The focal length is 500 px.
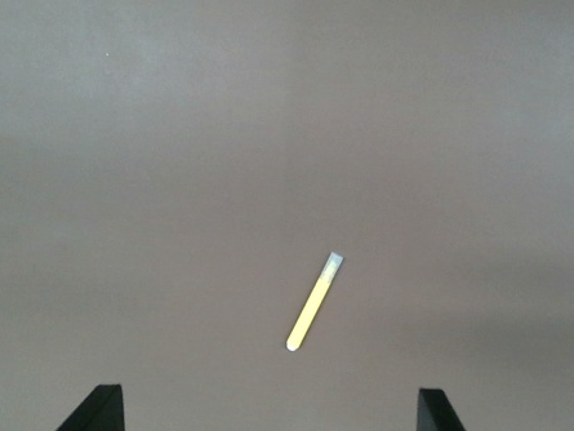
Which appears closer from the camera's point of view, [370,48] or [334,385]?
[370,48]

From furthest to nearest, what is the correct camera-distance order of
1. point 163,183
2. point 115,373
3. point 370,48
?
point 115,373 > point 163,183 > point 370,48

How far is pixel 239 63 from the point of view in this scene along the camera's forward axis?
57.3 centimetres

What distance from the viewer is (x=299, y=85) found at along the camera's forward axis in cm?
57.0

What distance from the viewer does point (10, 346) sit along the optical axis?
65.5 cm

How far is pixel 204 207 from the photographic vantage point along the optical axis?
0.603 m

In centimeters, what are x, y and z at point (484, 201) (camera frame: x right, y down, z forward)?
(22.9, -1.6, 56.9)

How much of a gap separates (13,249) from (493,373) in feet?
2.017

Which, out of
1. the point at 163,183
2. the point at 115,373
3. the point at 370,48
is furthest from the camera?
the point at 115,373

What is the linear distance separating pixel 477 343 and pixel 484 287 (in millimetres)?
72

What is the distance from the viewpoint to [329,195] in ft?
1.922

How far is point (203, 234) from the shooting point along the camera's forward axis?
23.94 inches

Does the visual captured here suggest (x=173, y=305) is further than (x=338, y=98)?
Yes

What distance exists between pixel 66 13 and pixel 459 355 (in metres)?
0.617

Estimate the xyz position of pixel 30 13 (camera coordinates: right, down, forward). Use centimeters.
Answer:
(-29.7, -23.4, 58.8)

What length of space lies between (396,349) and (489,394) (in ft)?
0.425

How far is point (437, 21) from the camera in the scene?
54.4 cm

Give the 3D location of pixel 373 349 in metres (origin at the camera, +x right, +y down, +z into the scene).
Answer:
(0.107, 0.164, 0.609)

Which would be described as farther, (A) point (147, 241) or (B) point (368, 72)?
(A) point (147, 241)

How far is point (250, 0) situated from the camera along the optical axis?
0.561m

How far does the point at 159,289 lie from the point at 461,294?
0.368 m

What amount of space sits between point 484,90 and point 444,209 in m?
0.141

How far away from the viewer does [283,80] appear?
1.873ft
